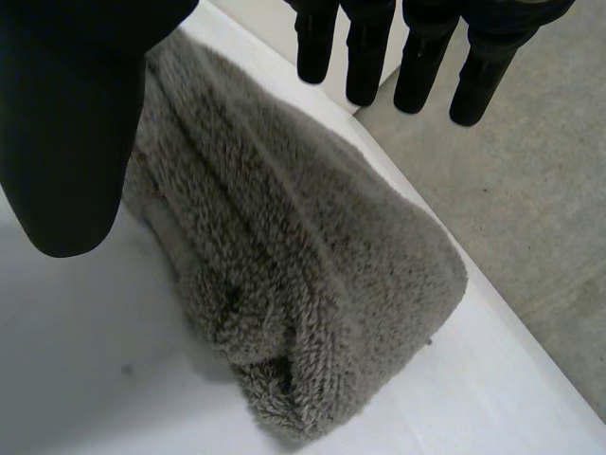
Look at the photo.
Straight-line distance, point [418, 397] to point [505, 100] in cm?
67.8 centimeters.
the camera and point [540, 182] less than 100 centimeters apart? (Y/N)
Y.
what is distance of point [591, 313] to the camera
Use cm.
57.1 centimeters.
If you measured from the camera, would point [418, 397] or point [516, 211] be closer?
Point [418, 397].
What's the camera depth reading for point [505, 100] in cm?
70.7 centimeters.
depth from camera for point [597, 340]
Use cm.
56.1 centimeters.
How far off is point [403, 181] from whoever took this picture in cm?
75.3 centimeters.
